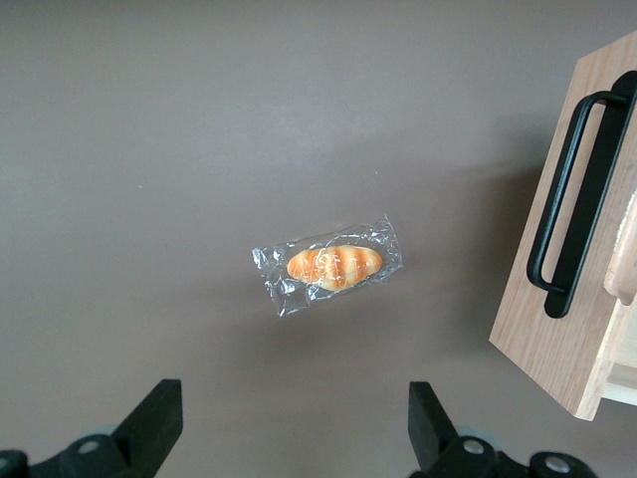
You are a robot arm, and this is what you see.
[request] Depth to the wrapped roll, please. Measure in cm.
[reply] It's 52.3 cm away.
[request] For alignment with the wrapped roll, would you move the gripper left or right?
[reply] The wrapped roll? right.
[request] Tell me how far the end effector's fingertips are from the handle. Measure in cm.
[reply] 29.2 cm away.
